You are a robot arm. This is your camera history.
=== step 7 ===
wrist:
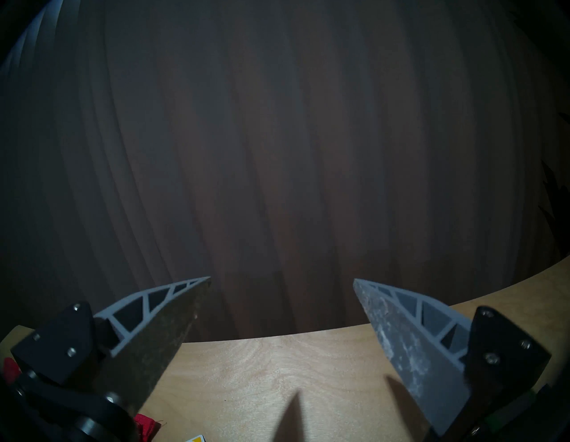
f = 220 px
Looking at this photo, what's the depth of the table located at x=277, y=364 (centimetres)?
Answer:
21.0 cm
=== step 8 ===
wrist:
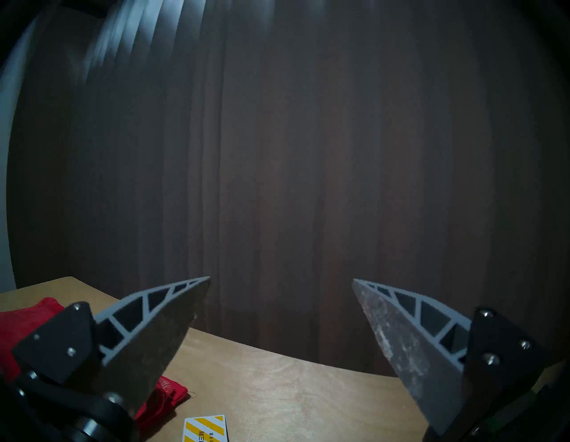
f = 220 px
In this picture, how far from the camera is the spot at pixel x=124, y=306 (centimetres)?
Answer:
6.9 cm
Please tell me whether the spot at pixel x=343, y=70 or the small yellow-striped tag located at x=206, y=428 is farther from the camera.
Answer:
the spot at pixel x=343, y=70
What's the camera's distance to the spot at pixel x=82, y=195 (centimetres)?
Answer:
139.6 cm
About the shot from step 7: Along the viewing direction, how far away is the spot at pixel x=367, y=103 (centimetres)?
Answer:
61.8 cm
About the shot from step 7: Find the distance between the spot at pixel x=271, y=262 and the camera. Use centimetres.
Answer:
81.9 cm
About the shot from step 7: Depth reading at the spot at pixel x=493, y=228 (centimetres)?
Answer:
69.3 cm
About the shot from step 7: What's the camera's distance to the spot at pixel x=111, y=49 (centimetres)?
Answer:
61.4 cm
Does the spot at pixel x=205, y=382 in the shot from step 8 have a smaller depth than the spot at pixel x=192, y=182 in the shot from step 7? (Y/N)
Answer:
Y
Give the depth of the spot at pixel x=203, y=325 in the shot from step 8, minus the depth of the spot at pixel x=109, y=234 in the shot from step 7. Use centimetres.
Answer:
18.5 cm
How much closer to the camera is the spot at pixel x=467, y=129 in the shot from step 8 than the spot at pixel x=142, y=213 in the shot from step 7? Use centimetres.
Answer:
21.0 cm
